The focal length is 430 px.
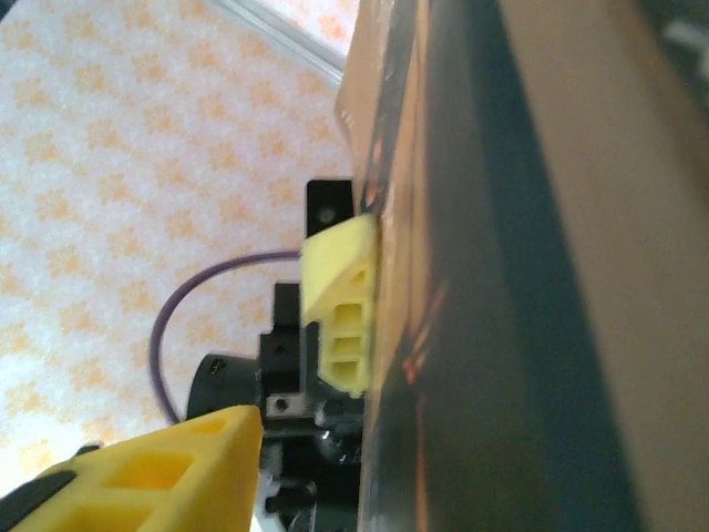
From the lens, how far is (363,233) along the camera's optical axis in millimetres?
138

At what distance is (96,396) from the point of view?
0.698m

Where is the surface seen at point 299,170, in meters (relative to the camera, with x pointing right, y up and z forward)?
(-0.111, 0.173, 0.812)

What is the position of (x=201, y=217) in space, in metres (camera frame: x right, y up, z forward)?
(-0.278, 0.078, 0.760)

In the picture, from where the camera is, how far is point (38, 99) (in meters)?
0.711

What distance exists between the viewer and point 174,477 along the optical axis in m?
0.072

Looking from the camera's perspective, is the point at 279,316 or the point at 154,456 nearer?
the point at 154,456

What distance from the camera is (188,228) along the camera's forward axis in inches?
29.67

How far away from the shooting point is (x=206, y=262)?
0.756 metres

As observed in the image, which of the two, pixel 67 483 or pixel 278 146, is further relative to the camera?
pixel 278 146

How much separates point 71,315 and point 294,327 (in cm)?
65.9

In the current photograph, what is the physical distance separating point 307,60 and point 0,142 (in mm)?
533

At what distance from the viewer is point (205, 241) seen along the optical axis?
2.491 ft

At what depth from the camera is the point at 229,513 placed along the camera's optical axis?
73 mm

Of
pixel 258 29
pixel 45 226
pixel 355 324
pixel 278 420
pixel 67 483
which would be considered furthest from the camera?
pixel 258 29

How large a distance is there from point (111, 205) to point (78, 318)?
0.635 ft

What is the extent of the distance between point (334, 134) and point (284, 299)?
0.670 metres

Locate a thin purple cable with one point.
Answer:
[158,334]
